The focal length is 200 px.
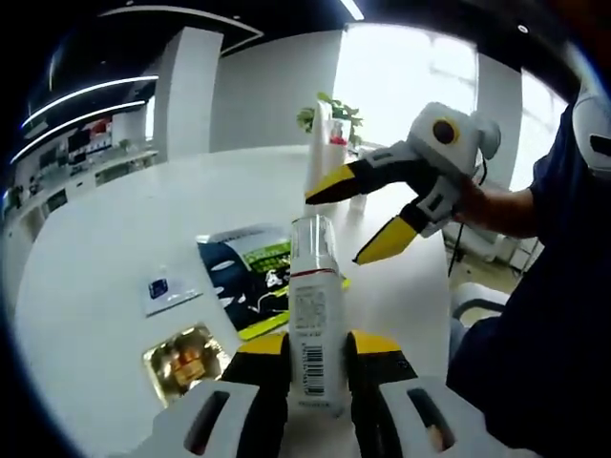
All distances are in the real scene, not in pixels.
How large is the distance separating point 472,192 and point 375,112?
7.478 feet

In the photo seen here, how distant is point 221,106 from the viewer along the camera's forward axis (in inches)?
94.18

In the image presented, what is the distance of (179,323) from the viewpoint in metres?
0.128

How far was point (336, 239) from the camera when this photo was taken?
27.4 cm

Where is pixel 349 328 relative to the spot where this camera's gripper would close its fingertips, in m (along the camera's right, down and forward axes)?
(0.031, 0.021, 0.028)

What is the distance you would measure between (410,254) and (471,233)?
1.658 m

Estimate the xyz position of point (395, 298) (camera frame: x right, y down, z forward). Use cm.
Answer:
(8.1, 5.8, 18.6)

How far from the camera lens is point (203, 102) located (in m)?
1.953

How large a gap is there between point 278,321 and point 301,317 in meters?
0.060

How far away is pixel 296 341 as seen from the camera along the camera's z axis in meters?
0.094

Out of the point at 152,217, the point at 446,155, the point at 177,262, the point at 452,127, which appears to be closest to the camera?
the point at 452,127

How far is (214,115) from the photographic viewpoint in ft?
7.892

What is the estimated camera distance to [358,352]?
7.8cm

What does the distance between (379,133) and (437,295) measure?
7.536 ft

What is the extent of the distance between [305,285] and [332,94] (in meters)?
2.523

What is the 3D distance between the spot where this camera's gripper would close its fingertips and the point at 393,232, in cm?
8.2

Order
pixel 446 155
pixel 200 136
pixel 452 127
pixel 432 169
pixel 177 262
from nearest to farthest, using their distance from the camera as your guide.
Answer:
pixel 452 127 → pixel 446 155 → pixel 432 169 → pixel 177 262 → pixel 200 136

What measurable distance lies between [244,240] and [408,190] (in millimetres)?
575

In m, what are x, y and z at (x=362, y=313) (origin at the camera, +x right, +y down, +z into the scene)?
(0.041, 0.064, 0.167)

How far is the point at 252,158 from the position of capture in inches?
31.67

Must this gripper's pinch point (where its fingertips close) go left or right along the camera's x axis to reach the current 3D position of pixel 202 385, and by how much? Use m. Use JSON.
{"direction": "left", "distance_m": 0.038}

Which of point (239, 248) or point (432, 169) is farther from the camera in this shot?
point (239, 248)

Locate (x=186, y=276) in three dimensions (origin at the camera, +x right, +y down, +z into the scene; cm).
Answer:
(-13.2, 3.6, 17.4)

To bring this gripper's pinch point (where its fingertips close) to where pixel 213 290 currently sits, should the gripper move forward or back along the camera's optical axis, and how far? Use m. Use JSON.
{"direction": "forward", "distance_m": 0.042}

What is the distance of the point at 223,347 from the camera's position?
0.398 feet

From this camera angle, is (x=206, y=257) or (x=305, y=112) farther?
(x=305, y=112)

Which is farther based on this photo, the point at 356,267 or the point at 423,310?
the point at 356,267
